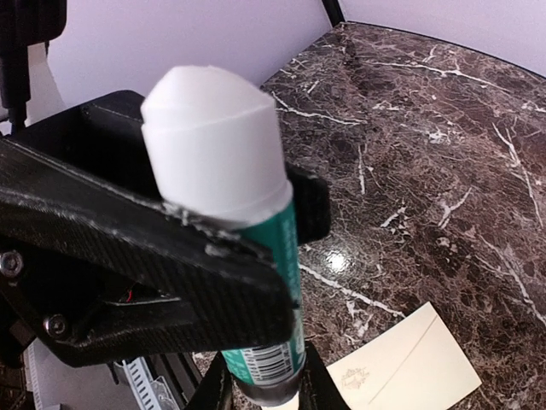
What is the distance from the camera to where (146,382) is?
0.358m

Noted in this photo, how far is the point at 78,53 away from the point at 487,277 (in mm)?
694

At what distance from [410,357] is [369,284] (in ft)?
0.315

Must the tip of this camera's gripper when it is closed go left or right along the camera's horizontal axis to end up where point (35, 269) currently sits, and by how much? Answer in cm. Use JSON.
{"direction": "left", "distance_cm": 5.7}

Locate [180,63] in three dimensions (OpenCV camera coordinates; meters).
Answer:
(-0.171, -0.286, 0.527)

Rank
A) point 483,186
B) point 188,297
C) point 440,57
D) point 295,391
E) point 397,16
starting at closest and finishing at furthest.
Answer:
point 188,297, point 295,391, point 483,186, point 440,57, point 397,16

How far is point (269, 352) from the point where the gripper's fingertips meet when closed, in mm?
38

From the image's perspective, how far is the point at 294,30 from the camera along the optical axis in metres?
0.625

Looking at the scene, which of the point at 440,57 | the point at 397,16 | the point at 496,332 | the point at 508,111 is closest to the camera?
the point at 496,332

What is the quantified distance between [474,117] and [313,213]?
1.407ft

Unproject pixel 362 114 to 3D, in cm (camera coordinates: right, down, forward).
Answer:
(15.7, -14.7, 44.1)

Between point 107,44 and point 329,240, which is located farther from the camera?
point 107,44

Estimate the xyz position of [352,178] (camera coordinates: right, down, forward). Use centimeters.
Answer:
(12.1, -3.7, 39.0)

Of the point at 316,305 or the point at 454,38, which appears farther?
the point at 454,38

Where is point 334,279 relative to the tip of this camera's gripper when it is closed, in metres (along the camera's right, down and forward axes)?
(0.082, 0.035, 0.236)

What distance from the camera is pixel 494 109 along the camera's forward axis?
1.084 ft

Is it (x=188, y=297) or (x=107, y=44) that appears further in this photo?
(x=107, y=44)

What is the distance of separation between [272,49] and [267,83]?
3.87 inches

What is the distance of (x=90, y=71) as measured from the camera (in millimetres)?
435

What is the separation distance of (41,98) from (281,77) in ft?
1.914

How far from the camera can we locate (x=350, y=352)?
0.913 feet

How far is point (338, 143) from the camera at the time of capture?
0.433 m

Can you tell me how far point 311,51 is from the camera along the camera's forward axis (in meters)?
0.607

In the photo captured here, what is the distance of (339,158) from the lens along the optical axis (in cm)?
41.7

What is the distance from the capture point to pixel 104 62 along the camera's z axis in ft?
1.453

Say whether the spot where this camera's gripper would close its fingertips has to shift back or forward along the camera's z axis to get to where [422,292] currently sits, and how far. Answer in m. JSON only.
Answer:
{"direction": "forward", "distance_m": 0.181}

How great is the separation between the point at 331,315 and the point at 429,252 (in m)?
0.133
